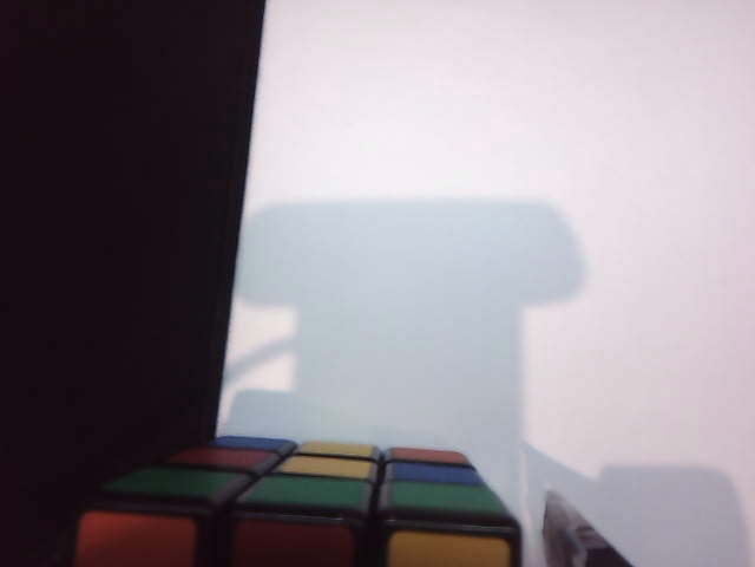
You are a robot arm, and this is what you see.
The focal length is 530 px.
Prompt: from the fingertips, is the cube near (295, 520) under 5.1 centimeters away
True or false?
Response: True

